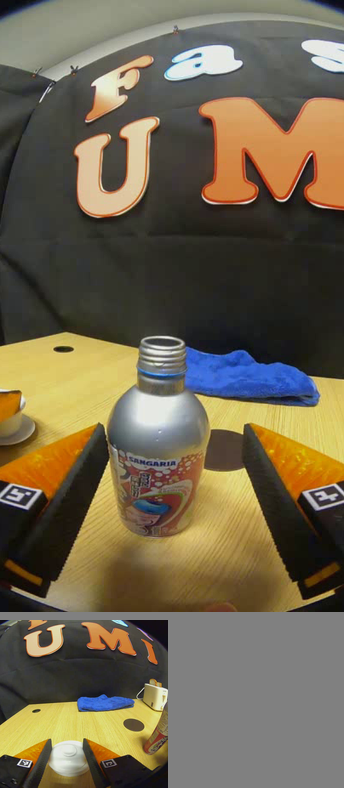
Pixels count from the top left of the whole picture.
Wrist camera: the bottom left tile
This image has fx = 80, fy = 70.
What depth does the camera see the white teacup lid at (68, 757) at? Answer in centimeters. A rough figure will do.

10 cm

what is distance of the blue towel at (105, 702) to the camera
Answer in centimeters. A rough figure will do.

47 cm

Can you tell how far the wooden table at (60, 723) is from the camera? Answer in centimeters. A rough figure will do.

32 cm

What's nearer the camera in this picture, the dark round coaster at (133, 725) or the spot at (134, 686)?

the dark round coaster at (133, 725)

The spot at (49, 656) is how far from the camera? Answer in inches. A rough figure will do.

16 in

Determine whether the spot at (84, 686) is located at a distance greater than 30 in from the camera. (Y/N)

N

